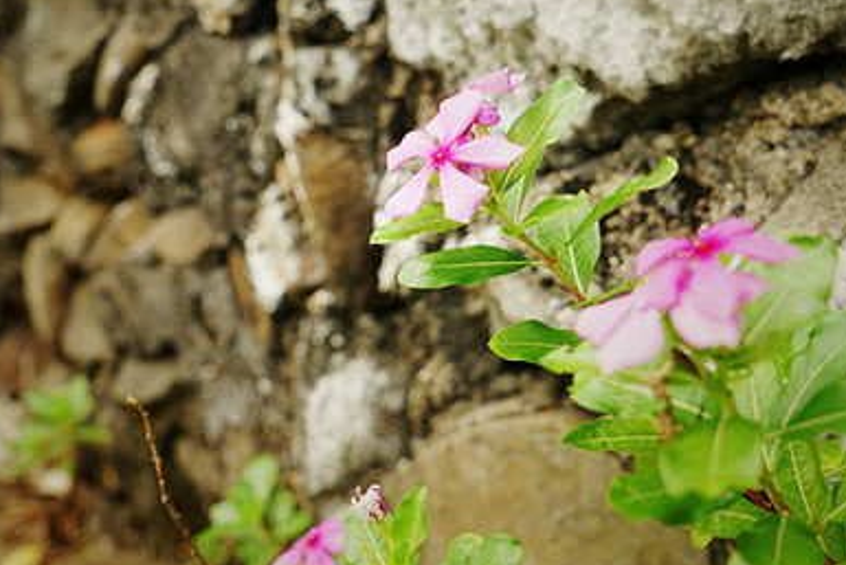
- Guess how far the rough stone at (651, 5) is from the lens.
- ~52.8 cm
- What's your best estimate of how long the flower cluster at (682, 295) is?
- ~6.0 cm
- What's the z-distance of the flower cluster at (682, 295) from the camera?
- ~33.3 cm
